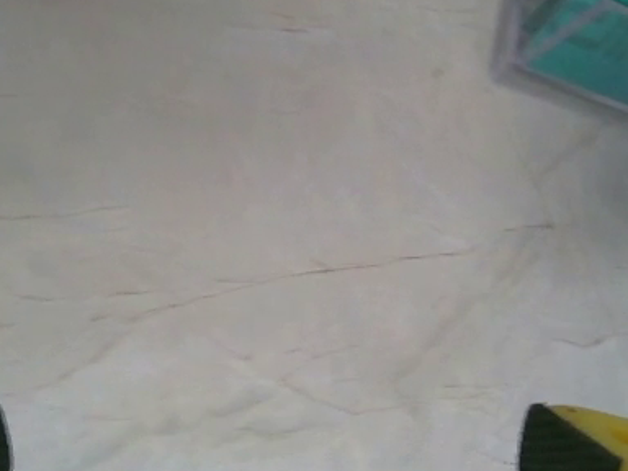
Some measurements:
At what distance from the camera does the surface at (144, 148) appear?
19.0 cm

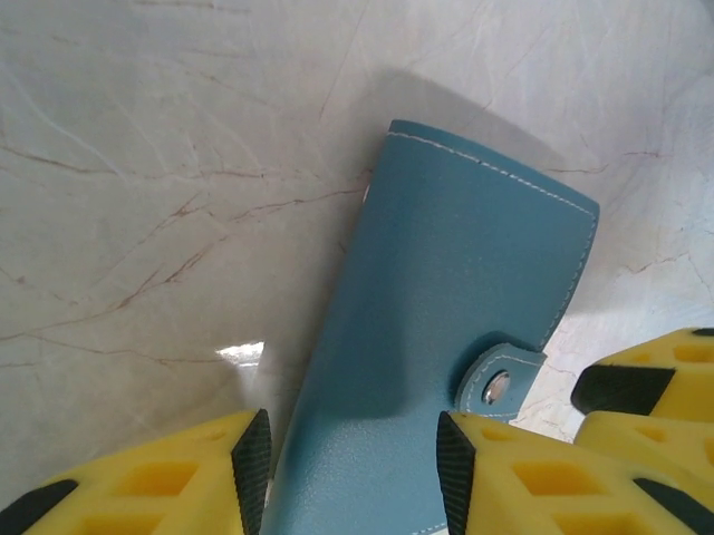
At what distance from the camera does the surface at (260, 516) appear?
8.5 cm

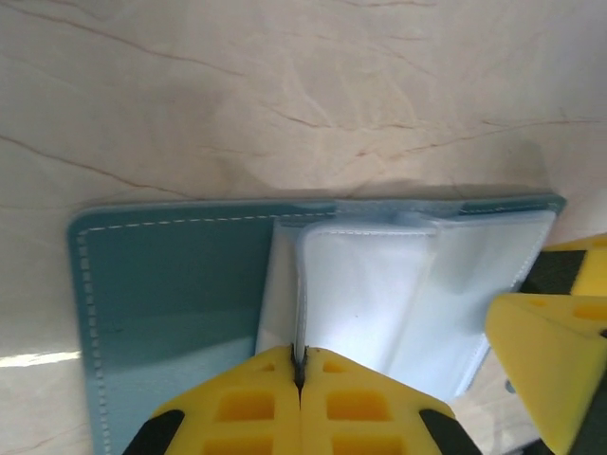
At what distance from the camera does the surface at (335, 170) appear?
9.0 cm

